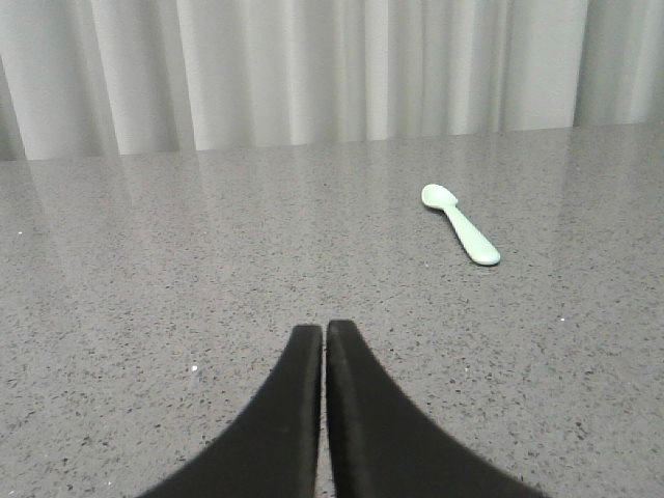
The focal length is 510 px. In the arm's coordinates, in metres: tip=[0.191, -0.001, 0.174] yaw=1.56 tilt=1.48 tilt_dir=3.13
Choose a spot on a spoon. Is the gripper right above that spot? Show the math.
Spoon: at (462, 223)
Spot straight below the gripper: below the image
Error right in the image ≈ 0.126 m
Error up in the image ≈ 0.307 m
Image right, in the arm's axes = (cos(yaw), sin(yaw)) = (cos(1.56), sin(1.56)) = (0.011, 1.000)
Image up, in the arm's axes = (-sin(yaw), cos(yaw)) = (-1.000, 0.011)
Move = error right × image right + error up × image up = 0.126 × (0.011, 1.000) + 0.307 × (-1.000, 0.011) = (-0.306, 0.129) m
Goal = tip + move = (0.191, -0.001) + (-0.306, 0.129) = (-0.115, 0.128) m
Length of the move = √((-0.306)² + 0.129²) = 0.332 m
Lined up (within 0.02 m)? 0.332 ≥ 0.02, so no
